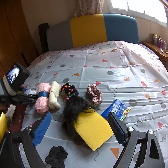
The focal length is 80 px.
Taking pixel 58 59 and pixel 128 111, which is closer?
pixel 128 111

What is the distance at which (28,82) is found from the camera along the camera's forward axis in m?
0.41

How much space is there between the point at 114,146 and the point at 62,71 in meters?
0.40

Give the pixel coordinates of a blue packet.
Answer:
(116, 110)

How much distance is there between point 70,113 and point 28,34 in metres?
1.60

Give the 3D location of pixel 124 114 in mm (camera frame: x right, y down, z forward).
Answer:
(102, 75, 170)

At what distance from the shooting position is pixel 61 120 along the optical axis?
208 mm

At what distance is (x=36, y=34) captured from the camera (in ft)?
3.44

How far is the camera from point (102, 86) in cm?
28.6

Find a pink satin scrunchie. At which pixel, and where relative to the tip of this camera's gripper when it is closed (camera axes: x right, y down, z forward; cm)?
(94, 95), offset (4.0, -1.1, 11.8)

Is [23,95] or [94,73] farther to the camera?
[94,73]

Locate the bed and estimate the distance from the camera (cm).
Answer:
[105,72], 34.9 cm

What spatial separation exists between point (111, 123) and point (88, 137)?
0.08 m

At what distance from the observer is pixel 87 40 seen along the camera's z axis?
0.77 m

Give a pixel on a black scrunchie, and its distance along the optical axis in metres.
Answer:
[56, 156], 0.112 metres

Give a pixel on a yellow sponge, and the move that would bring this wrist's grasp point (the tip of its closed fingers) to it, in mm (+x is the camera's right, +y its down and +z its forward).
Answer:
(92,130), offset (27, 54, 25)

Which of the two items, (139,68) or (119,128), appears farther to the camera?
(139,68)

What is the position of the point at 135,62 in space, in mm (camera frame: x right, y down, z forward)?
(277, -123, 353)

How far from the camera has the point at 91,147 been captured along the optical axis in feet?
0.40

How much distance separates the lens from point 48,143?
0.503ft

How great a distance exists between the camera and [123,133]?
0.06 metres

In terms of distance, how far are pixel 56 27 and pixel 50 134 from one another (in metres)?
1.06
